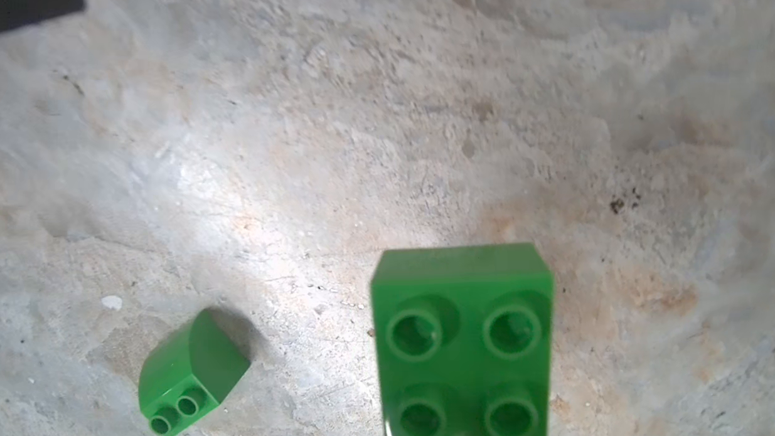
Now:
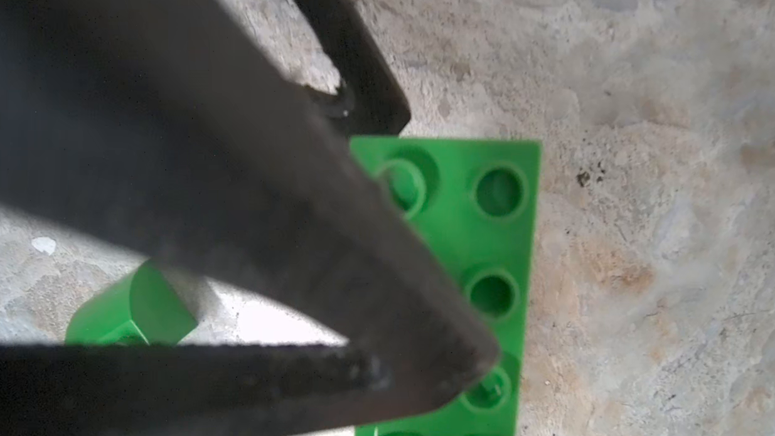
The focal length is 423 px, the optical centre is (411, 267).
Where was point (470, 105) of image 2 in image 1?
[495, 143]
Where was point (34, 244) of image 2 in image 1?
[104, 302]
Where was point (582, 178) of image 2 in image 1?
[616, 205]
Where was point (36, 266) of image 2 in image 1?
[108, 321]
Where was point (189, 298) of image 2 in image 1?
[241, 342]
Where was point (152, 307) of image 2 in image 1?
[209, 355]
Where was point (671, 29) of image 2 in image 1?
[709, 43]
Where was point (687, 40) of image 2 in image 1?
[728, 53]
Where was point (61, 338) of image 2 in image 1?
[135, 382]
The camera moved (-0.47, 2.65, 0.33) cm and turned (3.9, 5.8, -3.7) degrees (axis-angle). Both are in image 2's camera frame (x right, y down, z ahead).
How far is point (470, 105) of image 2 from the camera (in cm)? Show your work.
In image 1: (495, 143)
Lens distortion: small, but non-square pixels can throw off triangulation
Estimated depth ≈ 16.0 cm
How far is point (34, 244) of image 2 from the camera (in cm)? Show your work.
In image 1: (104, 302)
Lens distortion: small
Without the rotation = (104, 302) rotated by (-3.9, -5.8, 3.7) degrees = (28, 312)
Shift in y = 312 - 244 = 68 px
Pixels from centre = 312 - 267 = 45 px
Depth = (focal length * move down - pixels from centre * move ahead) / shift = (423 * 2.65 - 45 * 0.33) / 68 = (1120.95 - 14.85) / 68 = 1106.1 / 68 = 16.3 cm
